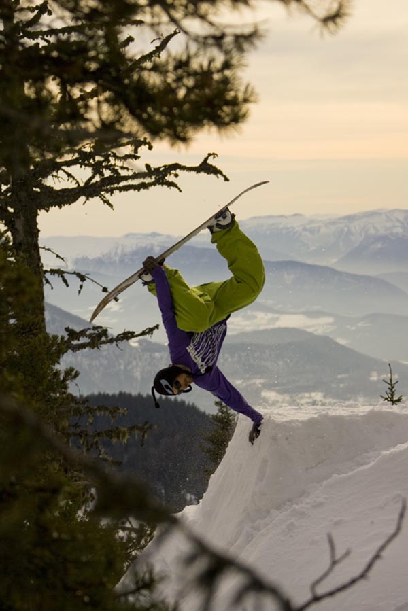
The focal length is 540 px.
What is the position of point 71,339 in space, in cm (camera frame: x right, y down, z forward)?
(-229, 59, 930)

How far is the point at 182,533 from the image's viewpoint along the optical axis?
1.96 metres

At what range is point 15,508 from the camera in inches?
107

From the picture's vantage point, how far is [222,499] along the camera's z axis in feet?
31.5

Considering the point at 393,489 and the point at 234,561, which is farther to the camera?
the point at 393,489

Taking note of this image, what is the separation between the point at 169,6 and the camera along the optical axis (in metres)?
4.02

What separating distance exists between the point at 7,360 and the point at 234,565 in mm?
5353

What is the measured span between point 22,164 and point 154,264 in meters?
4.08

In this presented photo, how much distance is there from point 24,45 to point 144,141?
8.08ft

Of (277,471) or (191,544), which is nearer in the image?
(191,544)

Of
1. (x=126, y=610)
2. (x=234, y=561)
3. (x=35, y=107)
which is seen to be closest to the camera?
(x=234, y=561)

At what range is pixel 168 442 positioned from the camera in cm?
7950

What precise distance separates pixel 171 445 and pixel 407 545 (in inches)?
3016

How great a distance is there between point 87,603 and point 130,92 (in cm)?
337

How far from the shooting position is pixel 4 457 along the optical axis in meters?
2.17

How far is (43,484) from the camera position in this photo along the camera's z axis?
336 cm

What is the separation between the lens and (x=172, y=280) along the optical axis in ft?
25.1

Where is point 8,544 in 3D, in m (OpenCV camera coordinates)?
(-1.00, 1.22, 2.76)

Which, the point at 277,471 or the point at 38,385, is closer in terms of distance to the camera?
the point at 38,385

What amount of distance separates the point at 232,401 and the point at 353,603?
4.53 m

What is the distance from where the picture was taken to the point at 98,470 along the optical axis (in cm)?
219

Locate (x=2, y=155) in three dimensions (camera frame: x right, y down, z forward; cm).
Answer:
(-128, -95, 342)

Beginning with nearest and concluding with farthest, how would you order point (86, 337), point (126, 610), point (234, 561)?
point (234, 561) → point (126, 610) → point (86, 337)
